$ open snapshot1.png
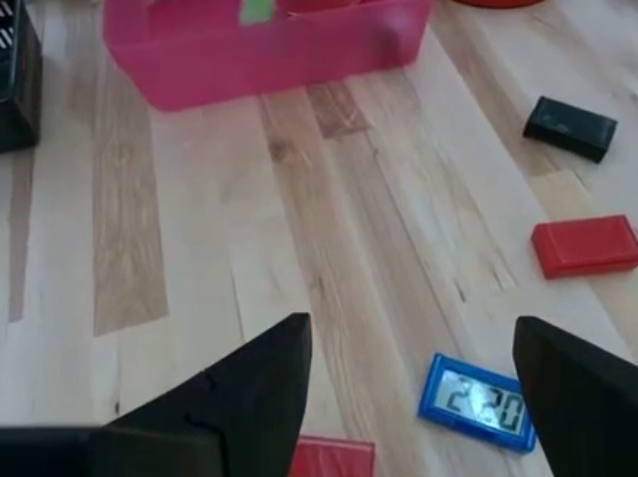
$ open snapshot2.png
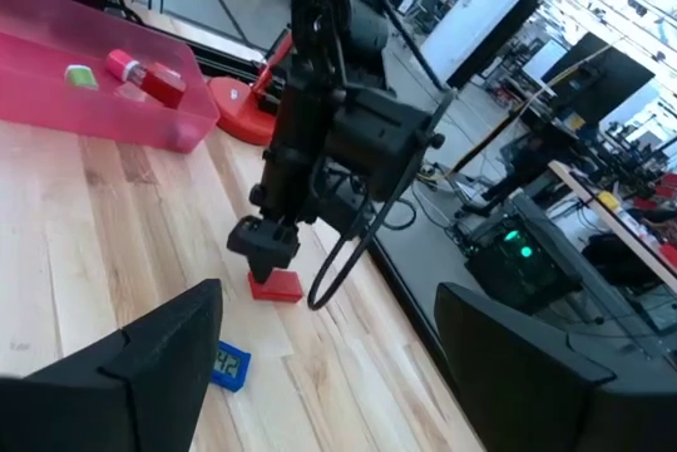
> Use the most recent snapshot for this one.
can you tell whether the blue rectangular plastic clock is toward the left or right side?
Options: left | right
left
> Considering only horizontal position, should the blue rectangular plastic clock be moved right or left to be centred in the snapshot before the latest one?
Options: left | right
left
